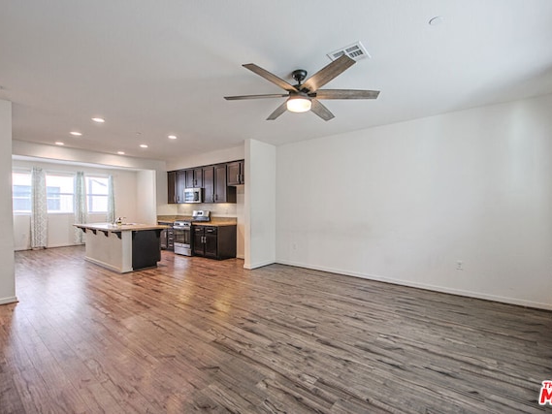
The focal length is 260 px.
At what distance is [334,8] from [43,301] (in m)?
4.76

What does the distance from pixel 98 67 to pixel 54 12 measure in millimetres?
759

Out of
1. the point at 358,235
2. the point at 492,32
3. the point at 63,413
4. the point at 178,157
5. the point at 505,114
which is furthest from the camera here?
the point at 178,157

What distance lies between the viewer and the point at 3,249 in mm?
3302

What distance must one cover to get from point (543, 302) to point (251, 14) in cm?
459

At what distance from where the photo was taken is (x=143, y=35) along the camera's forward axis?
2043 millimetres

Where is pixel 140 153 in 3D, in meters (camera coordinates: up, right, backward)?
(1.41, -3.59, -6.81)

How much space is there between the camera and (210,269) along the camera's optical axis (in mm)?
5267

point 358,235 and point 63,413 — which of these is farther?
point 358,235

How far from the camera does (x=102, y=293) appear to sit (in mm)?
3798

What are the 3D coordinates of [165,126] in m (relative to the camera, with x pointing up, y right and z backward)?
(1.39, -1.90, -4.43)

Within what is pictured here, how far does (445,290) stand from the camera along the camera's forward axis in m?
3.86

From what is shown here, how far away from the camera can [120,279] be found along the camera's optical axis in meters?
4.52

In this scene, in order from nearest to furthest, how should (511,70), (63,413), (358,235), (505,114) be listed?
(63,413), (511,70), (505,114), (358,235)

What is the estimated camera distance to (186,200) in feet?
23.9

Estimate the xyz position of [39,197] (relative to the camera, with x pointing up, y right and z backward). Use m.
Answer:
(0.28, -6.91, -7.51)

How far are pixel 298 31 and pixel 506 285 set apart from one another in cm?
404

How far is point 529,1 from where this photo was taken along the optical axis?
5.67ft

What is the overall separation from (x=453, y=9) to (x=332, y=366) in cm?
281

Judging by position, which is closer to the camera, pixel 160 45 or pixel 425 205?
pixel 160 45

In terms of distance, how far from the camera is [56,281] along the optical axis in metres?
4.38

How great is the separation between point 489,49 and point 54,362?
4.57 meters

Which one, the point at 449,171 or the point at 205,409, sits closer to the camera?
the point at 205,409
